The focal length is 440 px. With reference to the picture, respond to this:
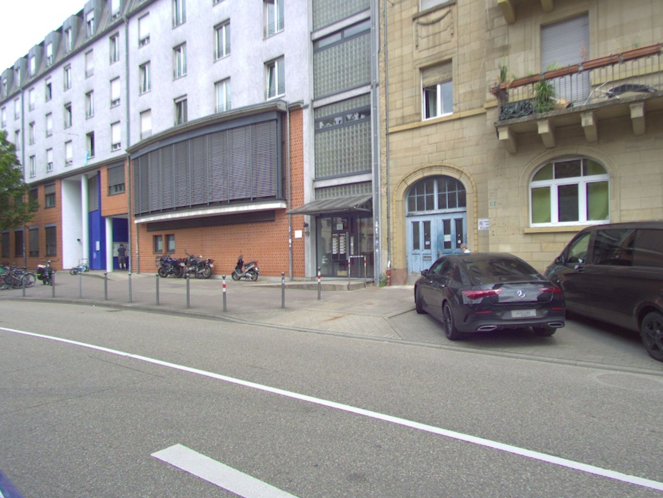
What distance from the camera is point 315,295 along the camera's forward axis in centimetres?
1326

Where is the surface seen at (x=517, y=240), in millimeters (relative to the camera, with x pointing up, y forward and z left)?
(251, 12642, -5336)

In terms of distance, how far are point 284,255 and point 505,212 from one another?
9452 mm

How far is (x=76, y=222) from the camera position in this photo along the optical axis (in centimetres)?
3477

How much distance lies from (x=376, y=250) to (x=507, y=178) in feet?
22.5

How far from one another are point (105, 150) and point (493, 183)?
84.9 feet

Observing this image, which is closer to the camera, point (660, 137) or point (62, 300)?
point (660, 137)

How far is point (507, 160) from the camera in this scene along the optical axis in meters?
12.8

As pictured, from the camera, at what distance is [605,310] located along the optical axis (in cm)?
731

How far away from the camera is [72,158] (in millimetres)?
32483

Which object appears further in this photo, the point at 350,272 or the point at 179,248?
the point at 179,248

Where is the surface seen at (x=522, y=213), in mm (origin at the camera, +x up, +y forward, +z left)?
(993, 12518, -5447)

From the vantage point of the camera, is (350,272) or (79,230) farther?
(79,230)

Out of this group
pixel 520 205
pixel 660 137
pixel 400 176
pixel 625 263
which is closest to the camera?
pixel 625 263

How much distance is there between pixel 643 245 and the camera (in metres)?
6.33

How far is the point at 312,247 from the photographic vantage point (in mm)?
18150

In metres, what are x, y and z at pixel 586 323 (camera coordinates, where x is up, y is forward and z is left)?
(-1.33, 8.13, -4.71)

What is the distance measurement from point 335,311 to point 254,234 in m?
10.7

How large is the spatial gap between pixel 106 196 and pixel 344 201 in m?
20.4

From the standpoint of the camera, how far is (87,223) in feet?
105

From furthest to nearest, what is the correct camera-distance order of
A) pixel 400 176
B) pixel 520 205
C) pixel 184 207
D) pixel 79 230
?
pixel 79 230, pixel 184 207, pixel 400 176, pixel 520 205

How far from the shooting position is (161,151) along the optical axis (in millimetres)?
23244

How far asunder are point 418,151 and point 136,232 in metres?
18.8
